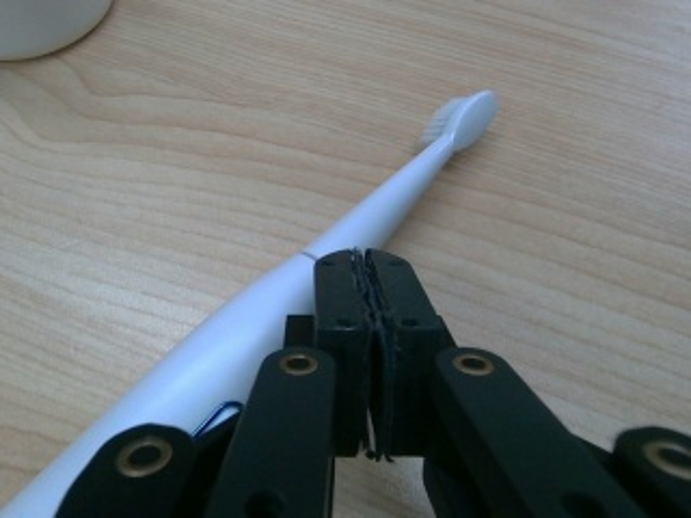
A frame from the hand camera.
**Question:** Say how much deeper the spot at pixel (508,65) sits than the spot at pixel (646,195). I need it in inches.
**Answer:** Just about 1.1 inches.

**Question:** In terms of depth, which comes first from the camera: the toothbrush at (370,221) or the spot at pixel (584,24)?
**Answer:** Looks like the toothbrush at (370,221).

**Question:** dist the toothbrush at (370,221) to the spot at pixel (26,413)? I need it in inches.
**Answer:** approx 3.8 inches

**Question:** Of the spot at pixel (428,124) and the spot at pixel (614,305), which has the smaller depth?
**Answer:** I'd say the spot at pixel (614,305).

